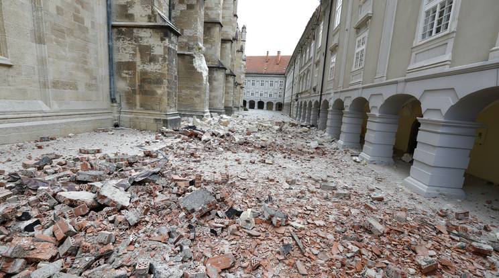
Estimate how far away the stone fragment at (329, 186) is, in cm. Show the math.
Edge pixels: (320, 185), (336, 187)
True span ≈ 39.8 cm
Apparent span = √((336 - 320)² + (187 - 185)²) = 16 px
Focal length ≈ 210 px
Depth = focal length × true span / apparent span = 210 × 39.8 / 16 = 522.4 cm
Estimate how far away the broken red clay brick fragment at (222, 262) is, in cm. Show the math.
Edge pixels: (205, 264), (234, 258)
True span ≈ 37.6 cm
Apparent span = √((234 - 205)² + (264 - 258)²) = 30 px
Depth = focal length × true span / apparent span = 210 × 37.6 / 30 = 263.2 cm
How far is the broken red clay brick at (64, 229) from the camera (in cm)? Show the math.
Edge pixels: (60, 218), (71, 236)
True span ≈ 26.6 cm
Apparent span = √((71 - 60)² + (236 - 218)²) = 21 px
Depth = focal length × true span / apparent span = 210 × 26.6 / 21 = 266.0 cm
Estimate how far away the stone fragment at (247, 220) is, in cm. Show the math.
Edge pixels: (248, 208), (248, 229)
True span ≈ 34.6 cm
Apparent span = 229 - 208 = 21 px
Depth = focal length × true span / apparent span = 210 × 34.6 / 21 = 346.0 cm
